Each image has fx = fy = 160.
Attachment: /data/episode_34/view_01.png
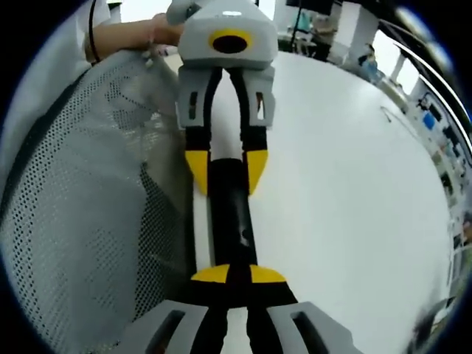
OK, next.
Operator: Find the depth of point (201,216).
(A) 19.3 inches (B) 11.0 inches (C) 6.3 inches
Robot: C
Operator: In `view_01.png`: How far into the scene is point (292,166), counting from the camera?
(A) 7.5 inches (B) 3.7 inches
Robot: A
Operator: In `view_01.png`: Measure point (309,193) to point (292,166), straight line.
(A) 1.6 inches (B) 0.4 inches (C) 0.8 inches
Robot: A
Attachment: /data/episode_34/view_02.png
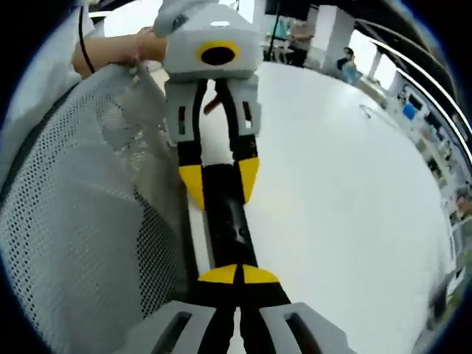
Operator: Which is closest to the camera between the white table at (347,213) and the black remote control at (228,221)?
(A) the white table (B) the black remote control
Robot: B
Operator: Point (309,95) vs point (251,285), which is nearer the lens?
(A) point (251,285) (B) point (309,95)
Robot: A
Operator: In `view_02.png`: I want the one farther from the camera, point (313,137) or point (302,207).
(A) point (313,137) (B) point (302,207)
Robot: A
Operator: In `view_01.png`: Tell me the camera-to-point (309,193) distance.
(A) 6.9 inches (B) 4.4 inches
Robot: A
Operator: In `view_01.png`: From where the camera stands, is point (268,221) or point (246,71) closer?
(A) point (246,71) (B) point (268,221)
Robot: A
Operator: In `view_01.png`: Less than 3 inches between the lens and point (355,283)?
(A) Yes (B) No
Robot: B
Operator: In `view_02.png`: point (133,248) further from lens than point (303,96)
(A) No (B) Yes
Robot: A
